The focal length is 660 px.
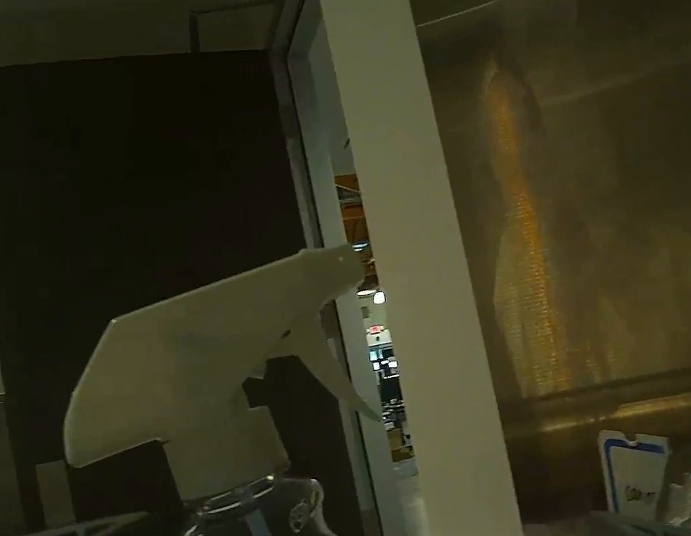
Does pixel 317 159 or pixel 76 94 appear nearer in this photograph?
pixel 76 94

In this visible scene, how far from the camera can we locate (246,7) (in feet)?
6.525

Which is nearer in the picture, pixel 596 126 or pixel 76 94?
pixel 596 126

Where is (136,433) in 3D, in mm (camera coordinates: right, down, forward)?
(-58, 45, 176)

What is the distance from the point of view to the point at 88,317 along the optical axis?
1.795 metres

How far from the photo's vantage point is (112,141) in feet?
6.289

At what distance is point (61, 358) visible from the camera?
1758mm

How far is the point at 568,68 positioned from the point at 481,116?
0.216 ft

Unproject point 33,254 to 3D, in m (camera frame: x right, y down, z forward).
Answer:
(-0.864, -0.046, 1.793)

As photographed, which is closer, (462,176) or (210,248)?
(462,176)

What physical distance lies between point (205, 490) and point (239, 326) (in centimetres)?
4.7

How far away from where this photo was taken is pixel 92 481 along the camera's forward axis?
170.9 centimetres

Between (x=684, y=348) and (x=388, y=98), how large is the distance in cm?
39.0

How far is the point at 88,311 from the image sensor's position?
1.798 metres

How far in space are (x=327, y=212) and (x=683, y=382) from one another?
1.918 m

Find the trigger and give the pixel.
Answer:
[345, 390]

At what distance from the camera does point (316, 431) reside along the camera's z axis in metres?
1.911

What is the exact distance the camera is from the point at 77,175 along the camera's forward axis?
1869 millimetres
